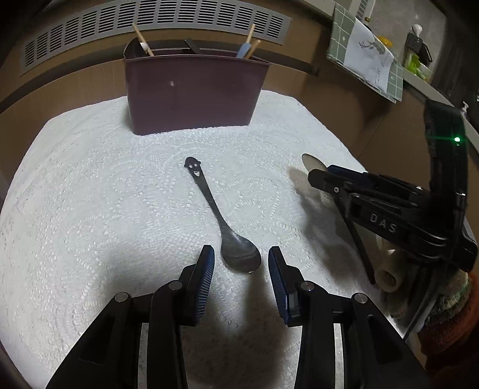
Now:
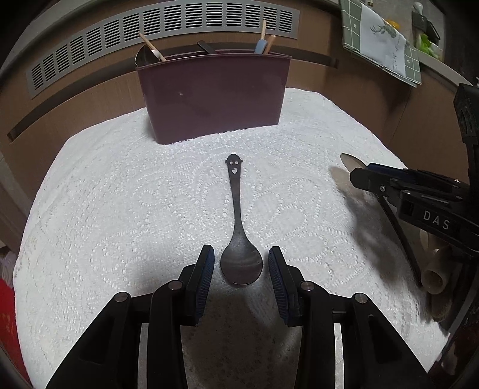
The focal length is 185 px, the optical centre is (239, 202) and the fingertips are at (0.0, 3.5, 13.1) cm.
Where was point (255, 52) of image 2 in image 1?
[237, 56]
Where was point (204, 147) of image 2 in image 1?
[176, 141]
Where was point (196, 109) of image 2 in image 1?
[173, 104]
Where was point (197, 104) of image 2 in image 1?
[175, 100]
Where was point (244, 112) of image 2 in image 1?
[218, 111]
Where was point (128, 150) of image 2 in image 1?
[106, 138]
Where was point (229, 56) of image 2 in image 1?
[211, 58]
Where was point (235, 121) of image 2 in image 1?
[209, 119]
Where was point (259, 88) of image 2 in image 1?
[236, 90]
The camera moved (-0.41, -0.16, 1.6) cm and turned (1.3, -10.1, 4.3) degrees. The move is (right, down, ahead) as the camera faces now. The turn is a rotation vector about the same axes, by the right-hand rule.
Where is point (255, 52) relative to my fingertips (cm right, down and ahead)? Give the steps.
Match in image 1: (237, 56)
Lens distortion: too large to triangulate
Depth ≈ 20.6 cm
Right of the camera ≈ 2.3 cm
Down from the camera ≈ -22.2 cm
From the fingertips = (right, down, depth) - fingertips = (2.3, -22.2, 20.6) - (0.0, 3.5, 13.1) = (2.3, -25.7, 7.5) cm
Between the fingers? no
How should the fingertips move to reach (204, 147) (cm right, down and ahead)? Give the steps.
Match in image 1: (176, 141)
Lens distortion: small
Without the rotation = (176, 141) rotated by (-1.3, 10.1, -4.3) degrees = (207, 152)
Parallax in y = 152 - 147 = 5 px, too small to triangulate
Depth ≈ 20.7 cm
Right of the camera ≈ -4.2 cm
Down from the camera ≈ -6.5 cm
From the fingertips = (right, down, depth) - fingertips = (-4.2, -6.5, 20.7) - (0.0, 3.5, 13.1) = (-4.2, -10.0, 7.6) cm
Between the fingers? no
